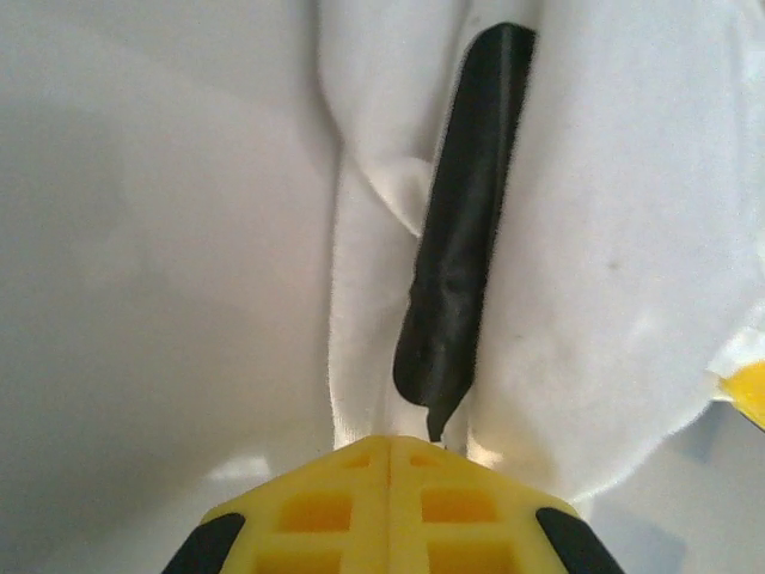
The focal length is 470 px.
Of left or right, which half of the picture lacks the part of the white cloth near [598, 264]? left
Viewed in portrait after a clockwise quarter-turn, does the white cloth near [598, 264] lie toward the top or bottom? bottom
